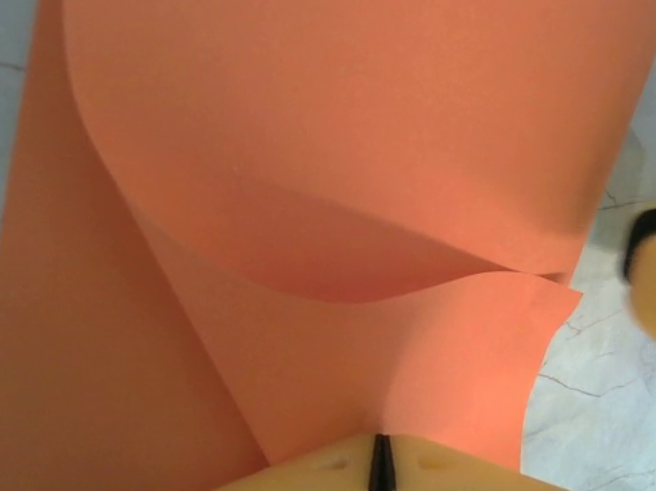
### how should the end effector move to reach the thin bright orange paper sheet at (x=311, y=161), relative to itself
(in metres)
0.009 metres to the left, 0.054 metres up, 0.000 metres back

